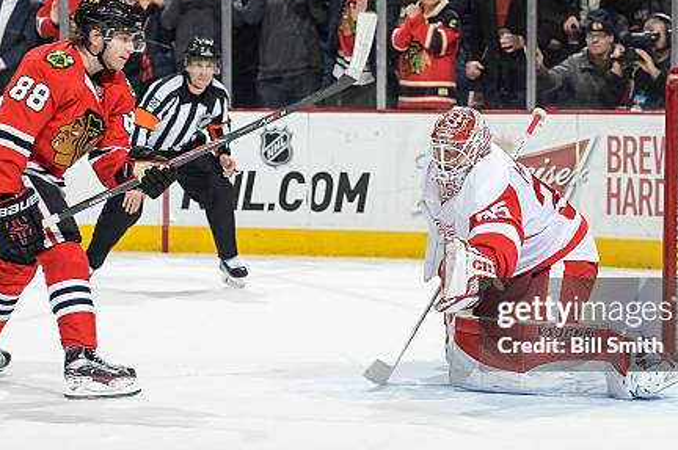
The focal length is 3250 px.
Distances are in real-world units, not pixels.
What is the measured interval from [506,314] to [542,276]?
0.77ft

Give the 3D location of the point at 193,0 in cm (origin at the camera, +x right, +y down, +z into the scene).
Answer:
(-77, -120, 1733)

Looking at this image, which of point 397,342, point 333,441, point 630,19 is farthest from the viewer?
point 630,19

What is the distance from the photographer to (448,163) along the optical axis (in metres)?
8.99

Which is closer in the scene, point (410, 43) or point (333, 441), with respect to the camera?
point (333, 441)

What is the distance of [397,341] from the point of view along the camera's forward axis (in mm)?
11382

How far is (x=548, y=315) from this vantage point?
8.99 metres

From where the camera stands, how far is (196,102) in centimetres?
1425

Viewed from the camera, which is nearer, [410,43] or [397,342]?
[397,342]

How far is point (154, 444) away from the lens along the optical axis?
781 centimetres

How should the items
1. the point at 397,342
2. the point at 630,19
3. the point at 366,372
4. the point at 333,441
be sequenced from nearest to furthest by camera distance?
the point at 333,441 → the point at 366,372 → the point at 397,342 → the point at 630,19

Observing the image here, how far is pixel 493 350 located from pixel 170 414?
1.05m

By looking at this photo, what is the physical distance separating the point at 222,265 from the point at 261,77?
295cm

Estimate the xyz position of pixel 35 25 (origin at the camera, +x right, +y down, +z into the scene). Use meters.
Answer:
(-1.62, -1.07, 17.40)

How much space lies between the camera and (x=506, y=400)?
8.94m

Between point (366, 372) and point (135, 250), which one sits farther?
point (135, 250)

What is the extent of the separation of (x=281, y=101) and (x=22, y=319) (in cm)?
511

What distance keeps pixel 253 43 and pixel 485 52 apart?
134 centimetres

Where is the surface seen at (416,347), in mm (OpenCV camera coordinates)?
(262, 413, 10951)

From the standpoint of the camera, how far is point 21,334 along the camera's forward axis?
37.7 ft

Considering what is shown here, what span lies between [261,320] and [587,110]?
386 cm

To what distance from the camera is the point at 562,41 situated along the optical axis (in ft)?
53.6

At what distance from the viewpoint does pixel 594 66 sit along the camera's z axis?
1626 centimetres
